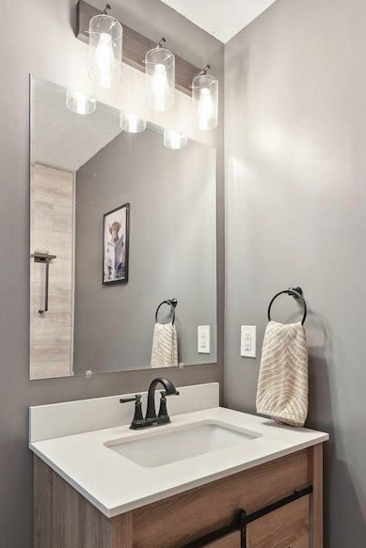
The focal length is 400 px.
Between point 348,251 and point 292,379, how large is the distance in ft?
1.51

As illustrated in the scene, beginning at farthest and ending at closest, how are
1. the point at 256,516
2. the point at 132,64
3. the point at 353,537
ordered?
the point at 132,64, the point at 353,537, the point at 256,516

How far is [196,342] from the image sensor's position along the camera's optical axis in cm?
163

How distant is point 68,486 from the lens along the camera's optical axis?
35.6 inches

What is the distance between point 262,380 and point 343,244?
53cm

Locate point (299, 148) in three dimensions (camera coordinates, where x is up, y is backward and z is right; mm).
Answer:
(437, -1547, 426)

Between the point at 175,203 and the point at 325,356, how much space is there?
83cm

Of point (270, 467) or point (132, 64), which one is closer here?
point (270, 467)

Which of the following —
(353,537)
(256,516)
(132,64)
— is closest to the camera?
(256,516)

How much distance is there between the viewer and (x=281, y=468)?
3.54 ft

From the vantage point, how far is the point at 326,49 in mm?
1518

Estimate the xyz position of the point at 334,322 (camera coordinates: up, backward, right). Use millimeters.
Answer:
(-172, -1327, 511)

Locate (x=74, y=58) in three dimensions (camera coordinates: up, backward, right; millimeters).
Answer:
(678, -1443, -350)

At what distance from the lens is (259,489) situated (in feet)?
3.29

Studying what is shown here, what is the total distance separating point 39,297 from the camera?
4.07 ft

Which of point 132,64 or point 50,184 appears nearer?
point 50,184

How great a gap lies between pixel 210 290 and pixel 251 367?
0.37m

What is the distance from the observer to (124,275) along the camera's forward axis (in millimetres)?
1468

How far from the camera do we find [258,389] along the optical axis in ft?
4.53

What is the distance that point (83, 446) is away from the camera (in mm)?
1103

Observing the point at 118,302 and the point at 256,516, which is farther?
the point at 118,302

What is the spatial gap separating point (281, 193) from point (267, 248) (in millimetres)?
209

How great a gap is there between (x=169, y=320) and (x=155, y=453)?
1.71ft
